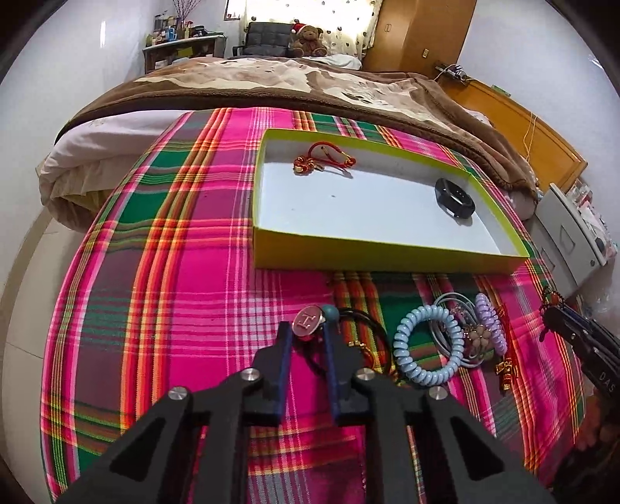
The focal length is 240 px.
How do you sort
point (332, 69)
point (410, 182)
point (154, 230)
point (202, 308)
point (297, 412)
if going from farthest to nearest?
1. point (332, 69)
2. point (410, 182)
3. point (154, 230)
4. point (202, 308)
5. point (297, 412)

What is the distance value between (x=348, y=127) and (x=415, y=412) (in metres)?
0.373

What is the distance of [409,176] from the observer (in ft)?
0.839

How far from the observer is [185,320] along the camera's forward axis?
4.68 inches

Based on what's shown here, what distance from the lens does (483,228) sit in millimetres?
235

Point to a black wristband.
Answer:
(454,197)

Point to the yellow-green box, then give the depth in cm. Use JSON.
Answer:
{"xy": [387, 257], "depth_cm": 14.6}

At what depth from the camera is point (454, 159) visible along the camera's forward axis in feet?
1.157

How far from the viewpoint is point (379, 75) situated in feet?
4.330

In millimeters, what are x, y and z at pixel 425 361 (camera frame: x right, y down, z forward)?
(75, 60, 129)

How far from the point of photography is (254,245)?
0.430 ft

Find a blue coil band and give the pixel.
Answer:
[424, 344]

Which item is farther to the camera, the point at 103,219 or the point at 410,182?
the point at 410,182

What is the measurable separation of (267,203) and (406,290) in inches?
4.90

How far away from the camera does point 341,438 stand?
9.8 centimetres

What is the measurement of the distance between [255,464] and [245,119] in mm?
372

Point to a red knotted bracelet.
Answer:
(323, 156)

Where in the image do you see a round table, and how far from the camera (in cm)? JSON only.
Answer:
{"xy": [162, 252], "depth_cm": 14.0}

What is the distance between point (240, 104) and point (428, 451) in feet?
1.844

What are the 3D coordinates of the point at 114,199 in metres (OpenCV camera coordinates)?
(-0.174, -0.061, 0.158)

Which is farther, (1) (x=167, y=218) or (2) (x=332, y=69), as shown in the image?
(2) (x=332, y=69)

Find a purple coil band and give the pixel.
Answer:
(490, 323)

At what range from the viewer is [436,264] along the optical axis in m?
0.160
